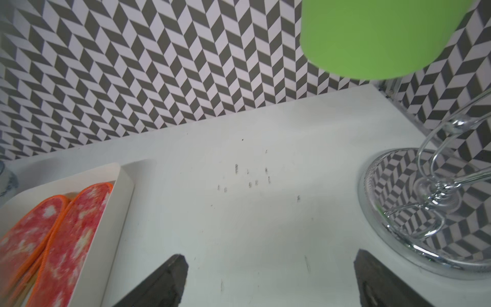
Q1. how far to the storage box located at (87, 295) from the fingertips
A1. 22.5 cm.

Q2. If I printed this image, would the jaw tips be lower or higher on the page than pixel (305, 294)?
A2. Higher.

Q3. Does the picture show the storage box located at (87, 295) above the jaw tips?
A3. No.

